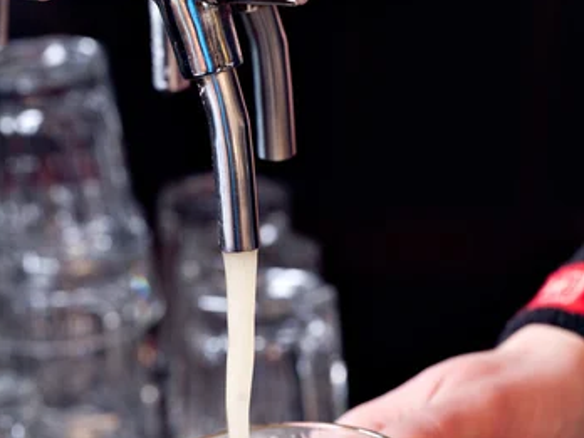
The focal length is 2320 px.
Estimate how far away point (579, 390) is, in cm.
102.3
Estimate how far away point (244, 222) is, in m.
0.69
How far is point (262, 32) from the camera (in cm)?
72.6
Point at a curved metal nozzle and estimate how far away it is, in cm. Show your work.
Position in the image: (232, 161)
Opposite edges: (220, 73), (242, 250)
Size in pixels = √((242 − 220)² + (250 − 73)²) = 178 px
Physical size ≈ 5.3 cm
Distance = focal length × physical size / size in pixels = 2320 × 5.3 / 178 = 69.1 cm
